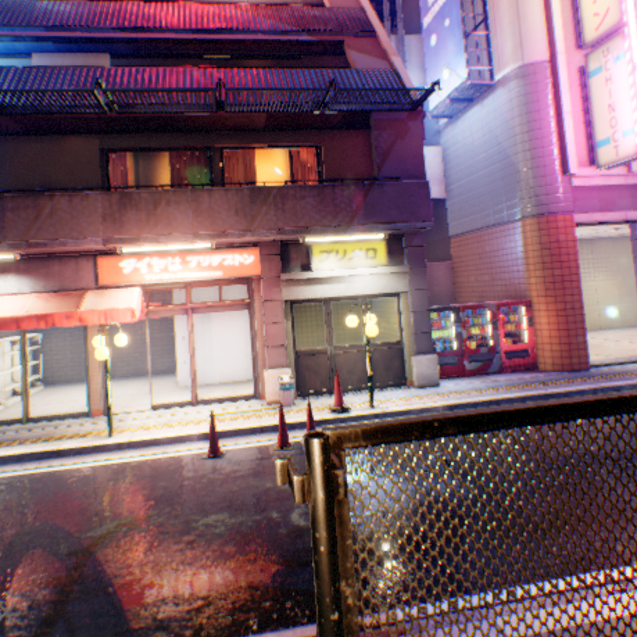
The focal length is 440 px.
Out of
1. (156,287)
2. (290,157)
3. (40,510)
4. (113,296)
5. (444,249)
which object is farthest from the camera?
(444,249)

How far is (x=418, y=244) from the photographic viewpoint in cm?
1226

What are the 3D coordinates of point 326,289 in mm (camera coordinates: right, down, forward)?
(193, -813, 11736)

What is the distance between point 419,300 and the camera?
40.5 ft

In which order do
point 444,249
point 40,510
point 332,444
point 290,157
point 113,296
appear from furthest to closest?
point 444,249
point 290,157
point 113,296
point 40,510
point 332,444

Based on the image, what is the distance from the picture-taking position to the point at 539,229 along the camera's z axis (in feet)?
43.4

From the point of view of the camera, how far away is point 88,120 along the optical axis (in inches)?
388

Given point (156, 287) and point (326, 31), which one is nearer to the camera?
point (156, 287)

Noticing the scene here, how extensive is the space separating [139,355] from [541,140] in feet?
50.7

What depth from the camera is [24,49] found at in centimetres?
1159

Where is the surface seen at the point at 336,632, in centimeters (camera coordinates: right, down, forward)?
(5, 95, 149)

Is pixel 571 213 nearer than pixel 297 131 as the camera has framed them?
No

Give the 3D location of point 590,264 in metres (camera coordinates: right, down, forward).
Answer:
(12.96, -2.72, 22.06)

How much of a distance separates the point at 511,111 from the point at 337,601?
592 inches

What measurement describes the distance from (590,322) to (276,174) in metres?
17.6

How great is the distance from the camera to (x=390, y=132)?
11.1 metres

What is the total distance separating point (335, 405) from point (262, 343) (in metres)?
2.67

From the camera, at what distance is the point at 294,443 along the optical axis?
9193 mm

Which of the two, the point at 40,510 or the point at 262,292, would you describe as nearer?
the point at 40,510

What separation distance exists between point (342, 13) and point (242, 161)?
6.46 meters

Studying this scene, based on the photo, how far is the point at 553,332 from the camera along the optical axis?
1338 cm

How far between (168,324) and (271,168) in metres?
7.92

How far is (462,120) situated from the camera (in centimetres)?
1581
